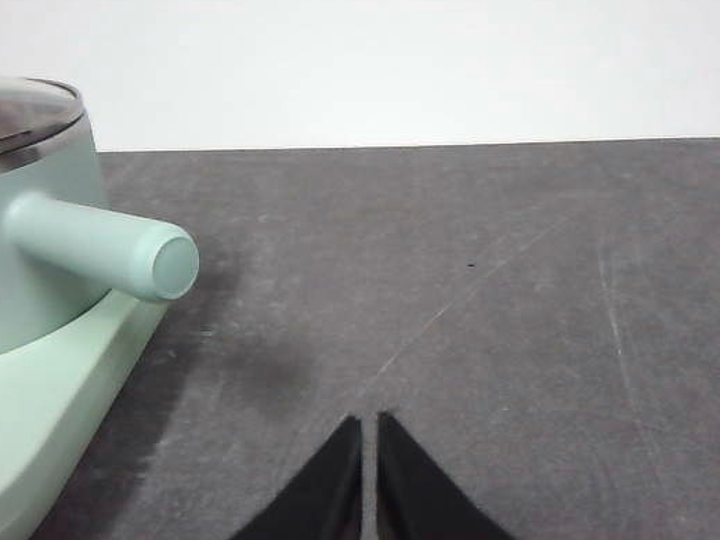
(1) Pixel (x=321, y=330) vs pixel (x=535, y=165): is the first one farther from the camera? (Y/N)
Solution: N
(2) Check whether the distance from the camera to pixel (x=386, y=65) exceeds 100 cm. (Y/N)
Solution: N
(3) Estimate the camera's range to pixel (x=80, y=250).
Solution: approx. 24.9 cm
